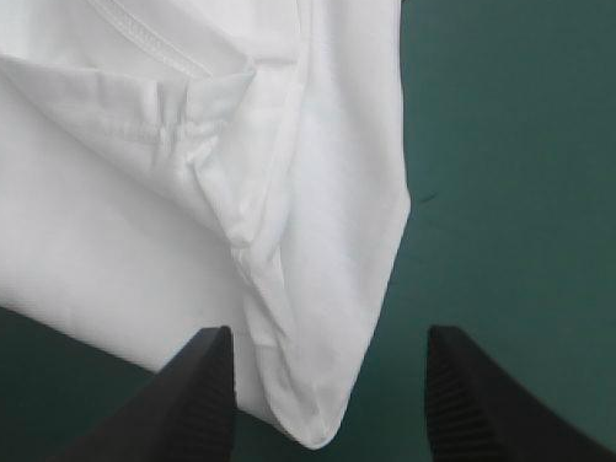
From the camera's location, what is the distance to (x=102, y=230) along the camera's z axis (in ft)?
0.804

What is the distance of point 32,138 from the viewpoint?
0.832ft

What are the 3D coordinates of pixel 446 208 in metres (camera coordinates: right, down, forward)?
(0.057, -0.009, 0.247)

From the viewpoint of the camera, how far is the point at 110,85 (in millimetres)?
239

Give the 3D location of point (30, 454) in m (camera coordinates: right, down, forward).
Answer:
(-0.103, 0.083, 0.233)

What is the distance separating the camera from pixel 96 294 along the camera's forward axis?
24.0 centimetres

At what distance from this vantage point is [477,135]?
0.827 feet

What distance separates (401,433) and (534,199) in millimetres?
107

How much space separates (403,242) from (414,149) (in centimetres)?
4.0

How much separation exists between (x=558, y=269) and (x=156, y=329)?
0.160 metres

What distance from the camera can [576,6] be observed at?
0.855ft

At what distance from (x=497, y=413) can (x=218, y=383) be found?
1.83 inches

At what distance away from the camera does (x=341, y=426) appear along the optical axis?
0.764 feet

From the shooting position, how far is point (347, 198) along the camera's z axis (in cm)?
24.3

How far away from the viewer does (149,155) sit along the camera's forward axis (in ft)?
0.783

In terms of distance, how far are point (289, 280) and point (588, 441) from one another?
162mm

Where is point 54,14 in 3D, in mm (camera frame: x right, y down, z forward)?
(-108, -93, 260)

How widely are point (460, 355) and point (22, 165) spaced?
8.30 inches
